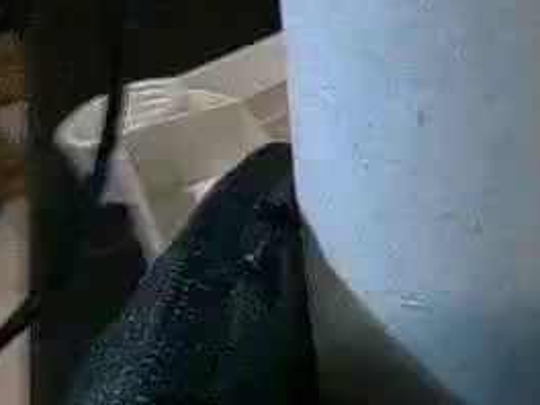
Camera-to-surface at (183, 262) range?
A: 8.3cm
B: 5.0cm
C: 13.8cm
Answer: A
Camera-to-surface at (391, 136) range?
A: 14.9cm
B: 7.1cm
Answer: B
Camera-to-smooth white tube leg near (477, 11) range?
A: 4.3cm
B: 6.4cm
Answer: B
